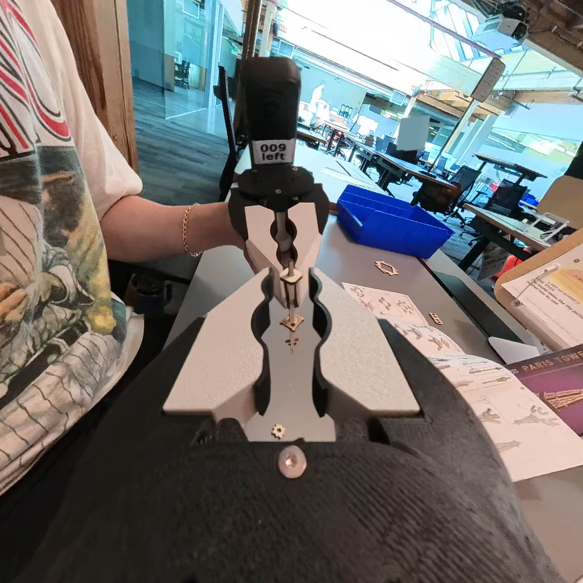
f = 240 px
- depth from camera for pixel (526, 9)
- Pixel (526, 9) sits about 3404 mm away.
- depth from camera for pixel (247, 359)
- Pixel (247, 359) sits about 76 mm away.
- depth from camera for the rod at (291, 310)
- The rod at (291, 310) sits about 175 mm away.
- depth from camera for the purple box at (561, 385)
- The purple box at (561, 385) sits about 300 mm away.
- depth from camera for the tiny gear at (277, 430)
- The tiny gear at (277, 430) sits about 241 mm away.
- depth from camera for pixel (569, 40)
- Pixel (569, 40) sits about 3901 mm away.
